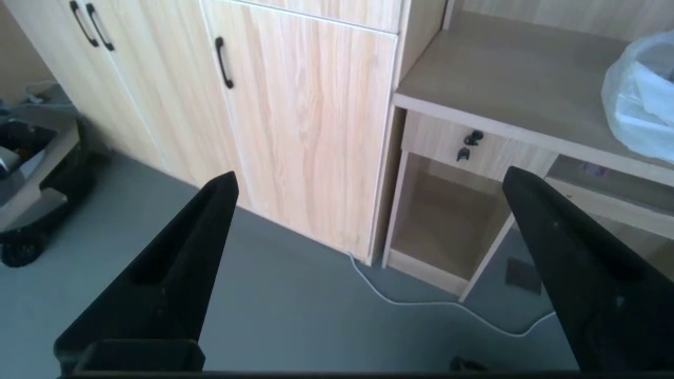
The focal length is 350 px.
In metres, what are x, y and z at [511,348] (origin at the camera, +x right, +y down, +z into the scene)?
(0.530, 0.458, 1.031)

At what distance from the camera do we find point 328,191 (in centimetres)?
98.6

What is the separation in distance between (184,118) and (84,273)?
0.629 m

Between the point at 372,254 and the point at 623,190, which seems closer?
the point at 623,190

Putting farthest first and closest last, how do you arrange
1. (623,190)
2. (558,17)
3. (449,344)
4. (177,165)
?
(177,165)
(449,344)
(558,17)
(623,190)

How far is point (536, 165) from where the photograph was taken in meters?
0.671

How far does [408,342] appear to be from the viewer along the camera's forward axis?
40.88 inches

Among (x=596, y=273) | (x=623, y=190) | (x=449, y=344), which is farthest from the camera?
(x=449, y=344)

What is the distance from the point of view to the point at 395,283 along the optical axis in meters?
1.151

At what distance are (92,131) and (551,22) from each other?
1634mm

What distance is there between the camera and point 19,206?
1.114 m

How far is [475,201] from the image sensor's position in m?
1.207

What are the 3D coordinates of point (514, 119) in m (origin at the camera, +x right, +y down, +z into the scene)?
(0.336, -0.141, 0.643)

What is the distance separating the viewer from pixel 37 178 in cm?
115.1

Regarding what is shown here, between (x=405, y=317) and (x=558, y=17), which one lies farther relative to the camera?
(x=405, y=317)

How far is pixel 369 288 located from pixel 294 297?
244 millimetres

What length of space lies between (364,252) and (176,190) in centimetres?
78.9

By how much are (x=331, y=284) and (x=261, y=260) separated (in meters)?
0.253

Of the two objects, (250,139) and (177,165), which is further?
(177,165)

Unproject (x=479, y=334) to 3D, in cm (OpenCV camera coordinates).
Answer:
(44.5, 42.4, 105.6)

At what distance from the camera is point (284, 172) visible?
3.329 feet

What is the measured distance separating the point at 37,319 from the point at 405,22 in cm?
131.8

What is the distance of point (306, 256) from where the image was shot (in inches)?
47.59
